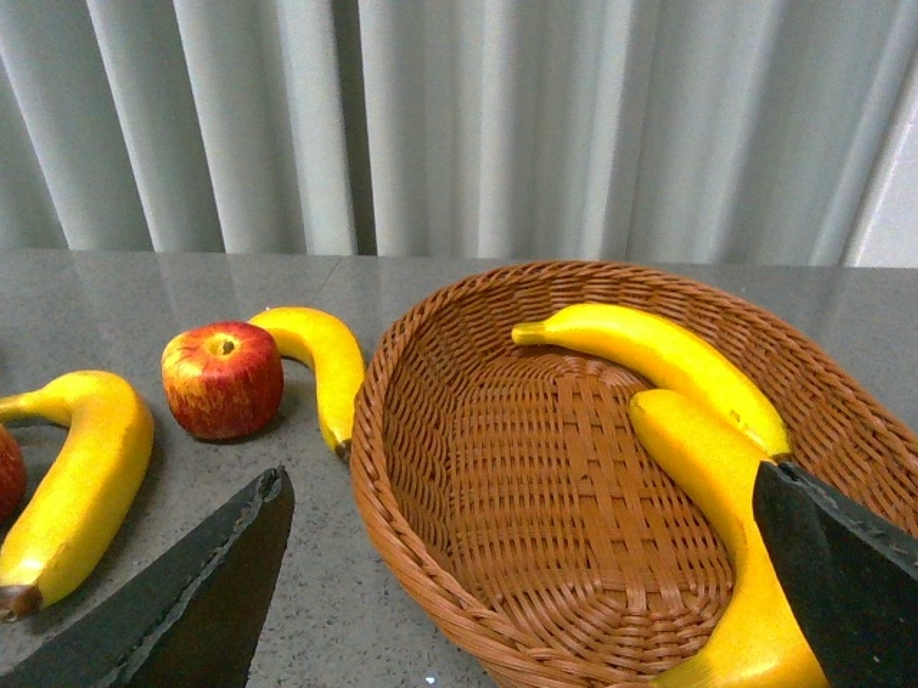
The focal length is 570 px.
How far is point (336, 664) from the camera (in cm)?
23.3
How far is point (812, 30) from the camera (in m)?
0.53
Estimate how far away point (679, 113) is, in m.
0.58
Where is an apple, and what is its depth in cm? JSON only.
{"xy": [221, 366], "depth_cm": 33.7}
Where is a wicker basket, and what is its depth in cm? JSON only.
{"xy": [514, 505], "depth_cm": 29.5}
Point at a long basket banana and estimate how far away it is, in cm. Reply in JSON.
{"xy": [756, 645], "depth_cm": 18.8}
